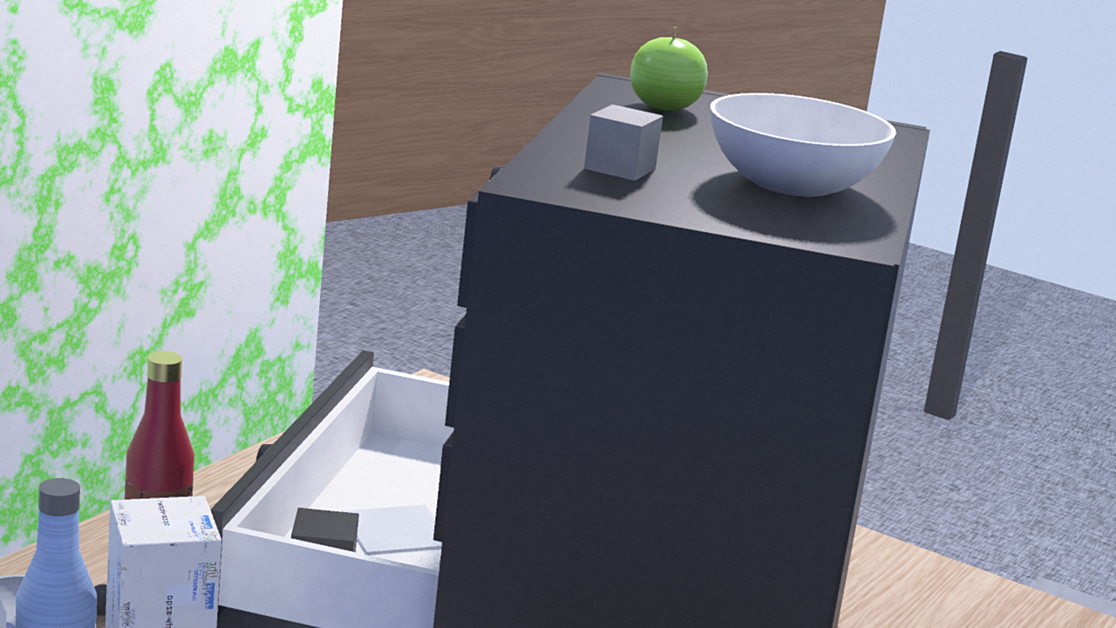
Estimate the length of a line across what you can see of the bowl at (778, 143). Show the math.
Actual size ≈ 12.5 cm
Edges: (714, 134), (883, 158)
Apparent size = √((883 − 714)² + (158 − 134)²) = 171 px
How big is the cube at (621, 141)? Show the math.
Actual size ≈ 5.4 cm
Edges: (588, 137), (658, 147)
Apparent size = √((658 − 588)² + (147 − 137)²) = 71 px
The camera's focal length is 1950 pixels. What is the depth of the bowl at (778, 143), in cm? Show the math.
Depth = focal length × actual size ÷ apparent size = 1950 × 12.5 ÷ 171 = 142.5 cm
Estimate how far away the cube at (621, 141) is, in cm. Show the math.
Depth = focal length × actual size ÷ apparent size = 1950 × 5.4 ÷ 71 = 148.3 cm
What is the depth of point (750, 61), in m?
6.51
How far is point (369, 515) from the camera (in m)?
1.73
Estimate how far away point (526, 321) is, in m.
1.41
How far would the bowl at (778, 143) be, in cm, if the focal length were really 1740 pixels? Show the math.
Depth = focal length × actual size ÷ apparent size = 1740 × 12.5 ÷ 171 = 127.2 cm
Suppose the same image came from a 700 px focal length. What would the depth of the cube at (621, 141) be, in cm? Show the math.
Depth = focal length × actual size ÷ apparent size = 700 × 5.4 ÷ 71 = 53.2 cm
